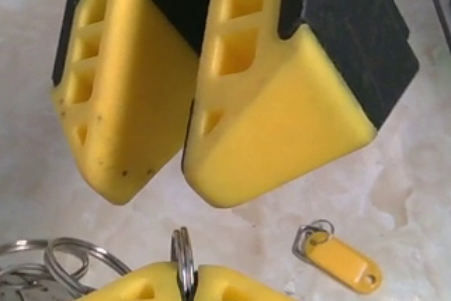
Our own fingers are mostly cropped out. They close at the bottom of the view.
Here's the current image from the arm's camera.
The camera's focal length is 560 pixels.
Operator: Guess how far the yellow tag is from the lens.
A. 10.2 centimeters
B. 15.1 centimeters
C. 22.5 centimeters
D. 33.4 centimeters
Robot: D.
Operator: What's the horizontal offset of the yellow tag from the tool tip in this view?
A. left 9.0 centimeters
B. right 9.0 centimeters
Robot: B.
